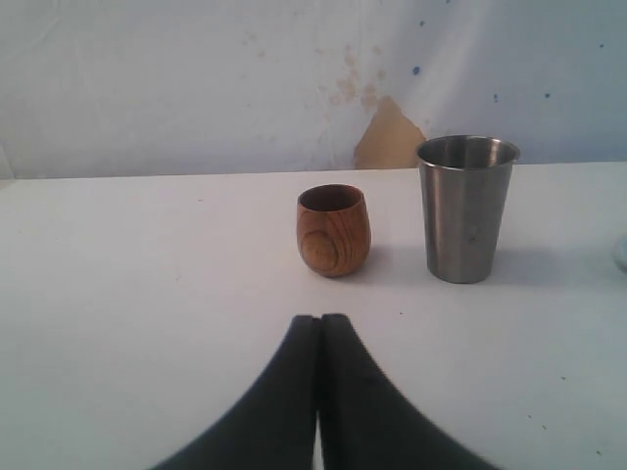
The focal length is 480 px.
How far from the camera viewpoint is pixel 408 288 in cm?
46.1

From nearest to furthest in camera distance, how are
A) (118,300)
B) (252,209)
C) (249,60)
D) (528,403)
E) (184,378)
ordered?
(528,403), (184,378), (118,300), (252,209), (249,60)

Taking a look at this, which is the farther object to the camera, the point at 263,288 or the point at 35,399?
the point at 263,288

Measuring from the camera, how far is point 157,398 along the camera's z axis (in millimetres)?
361

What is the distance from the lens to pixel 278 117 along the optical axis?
770 mm

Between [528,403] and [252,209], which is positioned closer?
[528,403]

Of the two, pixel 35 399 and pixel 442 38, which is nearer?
pixel 35 399

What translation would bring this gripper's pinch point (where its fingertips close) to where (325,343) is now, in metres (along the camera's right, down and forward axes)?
(0.001, -0.005, -0.020)

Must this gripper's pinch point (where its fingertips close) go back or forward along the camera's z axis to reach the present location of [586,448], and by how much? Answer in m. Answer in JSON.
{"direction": "forward", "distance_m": 0.178}

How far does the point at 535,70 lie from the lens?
27.52 inches

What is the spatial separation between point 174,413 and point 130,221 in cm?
34.7

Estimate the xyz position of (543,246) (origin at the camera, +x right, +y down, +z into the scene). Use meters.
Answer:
(0.244, 0.035, 0.513)

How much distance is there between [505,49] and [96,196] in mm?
629

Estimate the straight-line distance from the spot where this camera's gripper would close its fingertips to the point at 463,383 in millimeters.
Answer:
273

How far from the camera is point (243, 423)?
0.071m

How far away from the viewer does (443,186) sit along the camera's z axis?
406mm

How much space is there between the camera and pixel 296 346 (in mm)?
97

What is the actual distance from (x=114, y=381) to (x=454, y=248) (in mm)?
305

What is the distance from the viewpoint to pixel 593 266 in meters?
0.473

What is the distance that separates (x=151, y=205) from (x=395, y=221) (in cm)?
34.1

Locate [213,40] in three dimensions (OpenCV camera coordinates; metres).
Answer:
(-0.147, -0.258, 0.724)

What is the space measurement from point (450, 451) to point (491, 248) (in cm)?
40.6

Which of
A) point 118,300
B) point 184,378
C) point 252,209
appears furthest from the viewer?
point 252,209

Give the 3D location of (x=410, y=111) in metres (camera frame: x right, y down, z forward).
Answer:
(0.153, -0.158, 0.745)

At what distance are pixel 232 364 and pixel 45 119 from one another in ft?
2.083

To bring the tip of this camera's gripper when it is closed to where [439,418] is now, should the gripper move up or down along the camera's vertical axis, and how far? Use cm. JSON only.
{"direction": "down", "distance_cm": 10.6}

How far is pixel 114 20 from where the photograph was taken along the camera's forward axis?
723 millimetres
